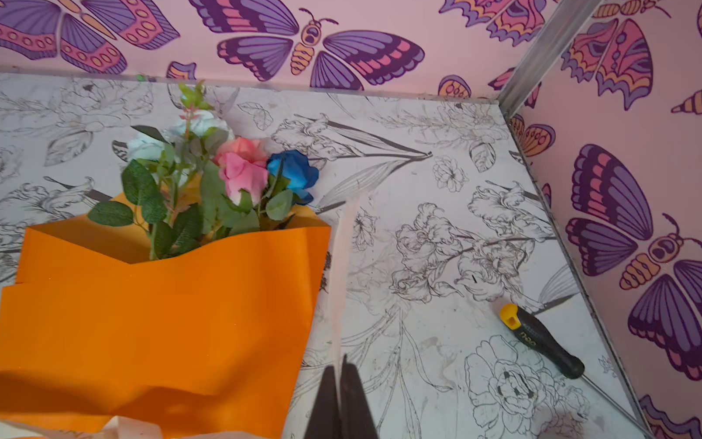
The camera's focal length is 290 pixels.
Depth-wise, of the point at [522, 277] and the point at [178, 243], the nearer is the point at [178, 243].
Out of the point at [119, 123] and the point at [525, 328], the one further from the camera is the point at [119, 123].
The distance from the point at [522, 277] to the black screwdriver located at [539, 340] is 8.5 centimeters.
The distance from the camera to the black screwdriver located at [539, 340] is 33.7 centimeters.
